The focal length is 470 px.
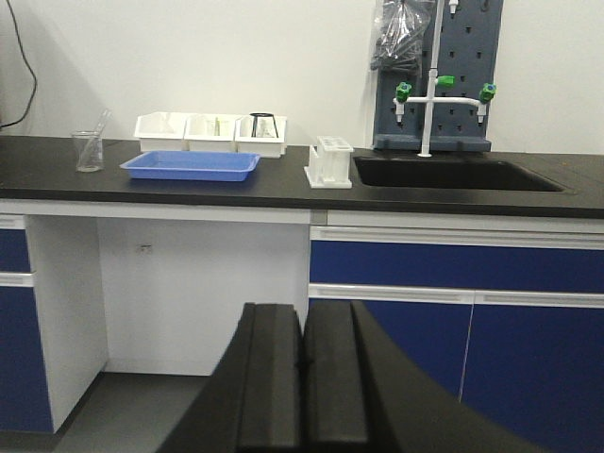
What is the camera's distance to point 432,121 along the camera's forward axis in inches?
65.23

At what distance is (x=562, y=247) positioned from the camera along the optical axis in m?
1.06

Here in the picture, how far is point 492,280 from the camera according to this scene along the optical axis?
108.4 cm

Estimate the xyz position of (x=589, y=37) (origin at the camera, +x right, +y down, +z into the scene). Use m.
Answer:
(0.963, -0.596, 1.578)

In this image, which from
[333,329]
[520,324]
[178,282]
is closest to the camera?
[333,329]

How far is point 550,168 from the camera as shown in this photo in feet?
4.66

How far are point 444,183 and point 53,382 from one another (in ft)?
4.20

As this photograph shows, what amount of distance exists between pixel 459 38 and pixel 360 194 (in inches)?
33.01

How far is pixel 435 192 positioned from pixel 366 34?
2.535 ft

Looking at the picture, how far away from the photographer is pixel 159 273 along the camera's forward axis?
150.2cm

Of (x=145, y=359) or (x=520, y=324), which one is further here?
(x=145, y=359)

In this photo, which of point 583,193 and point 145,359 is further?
point 145,359

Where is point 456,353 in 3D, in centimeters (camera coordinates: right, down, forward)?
(37.1, 33.6, 113.4)

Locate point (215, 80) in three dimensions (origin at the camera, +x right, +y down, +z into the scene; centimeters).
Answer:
(-31.2, -48.1, 168.2)

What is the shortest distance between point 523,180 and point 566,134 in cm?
46.8

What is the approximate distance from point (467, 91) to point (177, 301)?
1.21 m

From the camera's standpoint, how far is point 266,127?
5.069ft

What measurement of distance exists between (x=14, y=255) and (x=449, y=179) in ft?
4.08

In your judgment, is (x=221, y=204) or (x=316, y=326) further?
(x=221, y=204)

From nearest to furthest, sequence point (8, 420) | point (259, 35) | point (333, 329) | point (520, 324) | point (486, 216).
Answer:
point (333, 329) → point (486, 216) → point (520, 324) → point (8, 420) → point (259, 35)

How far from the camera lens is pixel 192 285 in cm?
151.0

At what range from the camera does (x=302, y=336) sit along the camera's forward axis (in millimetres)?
101

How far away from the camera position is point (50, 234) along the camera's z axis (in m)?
1.19
